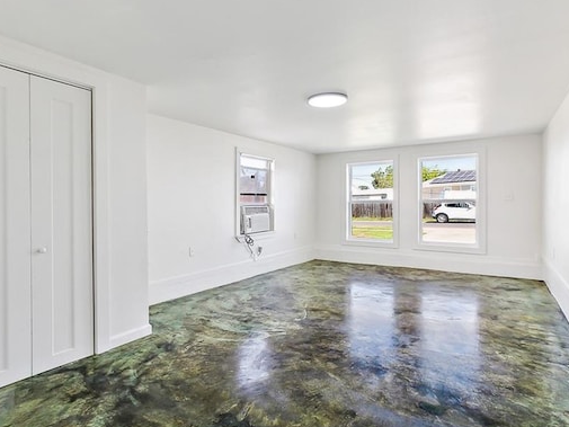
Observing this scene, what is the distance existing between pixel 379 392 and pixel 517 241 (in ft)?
15.8

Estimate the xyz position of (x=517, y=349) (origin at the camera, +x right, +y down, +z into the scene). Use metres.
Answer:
(1.90, 1.12, 3.03)

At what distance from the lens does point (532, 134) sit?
5.79 meters

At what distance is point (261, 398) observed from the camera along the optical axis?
2.24 m

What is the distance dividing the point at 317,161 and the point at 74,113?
219 inches

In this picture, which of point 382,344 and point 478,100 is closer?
point 382,344

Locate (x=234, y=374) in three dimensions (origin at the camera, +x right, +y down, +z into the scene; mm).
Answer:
(-360, 1155, 2546)

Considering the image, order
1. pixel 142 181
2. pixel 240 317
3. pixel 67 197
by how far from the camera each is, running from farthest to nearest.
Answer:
pixel 240 317, pixel 142 181, pixel 67 197

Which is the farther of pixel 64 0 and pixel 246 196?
pixel 246 196

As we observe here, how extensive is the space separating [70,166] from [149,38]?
115cm

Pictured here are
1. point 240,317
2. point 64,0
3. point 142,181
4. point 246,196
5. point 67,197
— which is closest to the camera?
point 64,0

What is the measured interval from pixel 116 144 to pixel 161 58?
2.79 feet

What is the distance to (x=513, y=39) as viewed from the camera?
244cm

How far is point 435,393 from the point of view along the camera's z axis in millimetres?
2321

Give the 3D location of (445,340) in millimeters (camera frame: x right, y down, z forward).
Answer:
(1413, 1123, 3226)

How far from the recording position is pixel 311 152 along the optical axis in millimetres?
7453

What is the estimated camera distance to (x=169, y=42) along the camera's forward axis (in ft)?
7.85

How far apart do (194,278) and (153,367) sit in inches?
87.6

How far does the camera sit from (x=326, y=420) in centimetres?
201

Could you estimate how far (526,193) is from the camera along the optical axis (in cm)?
586

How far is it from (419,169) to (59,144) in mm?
5864

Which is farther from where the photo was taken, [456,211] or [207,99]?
[456,211]

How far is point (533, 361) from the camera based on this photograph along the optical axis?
2816 mm
